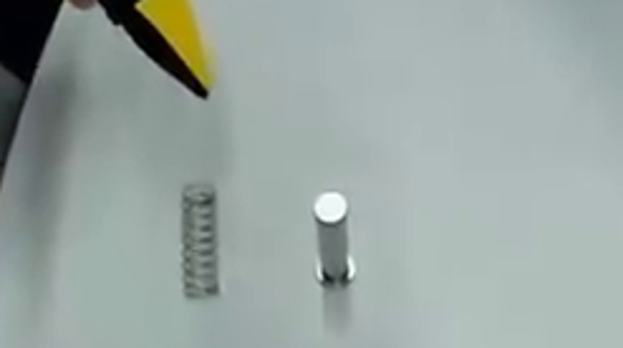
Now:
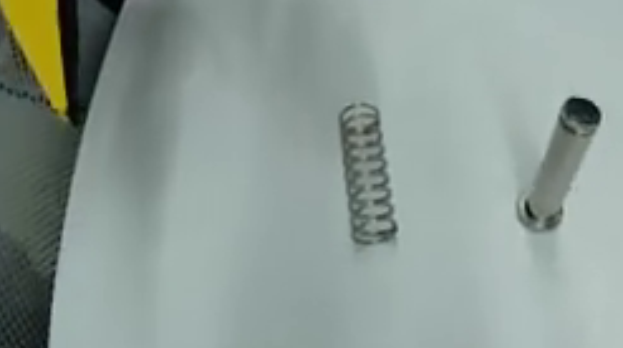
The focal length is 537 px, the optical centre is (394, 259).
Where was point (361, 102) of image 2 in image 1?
[201, 181]
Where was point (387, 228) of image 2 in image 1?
[211, 285]
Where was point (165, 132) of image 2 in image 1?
[60, 199]
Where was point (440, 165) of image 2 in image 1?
[262, 234]
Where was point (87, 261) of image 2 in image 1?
[0, 303]
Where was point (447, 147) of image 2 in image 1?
[270, 218]
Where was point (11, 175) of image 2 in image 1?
out of view
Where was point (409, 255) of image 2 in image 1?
[230, 309]
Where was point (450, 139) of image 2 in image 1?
[273, 212]
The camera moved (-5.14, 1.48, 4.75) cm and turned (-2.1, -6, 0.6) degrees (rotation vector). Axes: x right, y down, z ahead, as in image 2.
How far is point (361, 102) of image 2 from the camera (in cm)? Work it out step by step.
In image 1: (201, 181)
Lens distortion: too large to triangulate
Depth by eye ~ 20.8 cm
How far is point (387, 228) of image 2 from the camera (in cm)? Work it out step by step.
In image 1: (211, 285)
Lens distortion: too large to triangulate
Depth by eye ~ 18.2 cm
